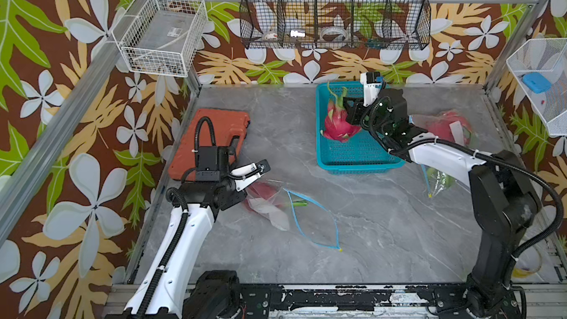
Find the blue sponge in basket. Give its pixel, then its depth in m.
(534, 80), 0.875 m
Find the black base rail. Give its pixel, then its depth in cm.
(263, 301), 75.8 cm
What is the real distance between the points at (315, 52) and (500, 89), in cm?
73.7
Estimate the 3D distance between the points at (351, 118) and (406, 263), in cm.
41.4
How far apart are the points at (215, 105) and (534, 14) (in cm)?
114.9
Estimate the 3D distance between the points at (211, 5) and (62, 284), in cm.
81.1
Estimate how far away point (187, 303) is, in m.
0.55
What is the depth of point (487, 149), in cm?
105.0
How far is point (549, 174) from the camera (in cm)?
92.6
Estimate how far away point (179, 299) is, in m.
0.44
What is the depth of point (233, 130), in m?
1.03
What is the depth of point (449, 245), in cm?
85.4
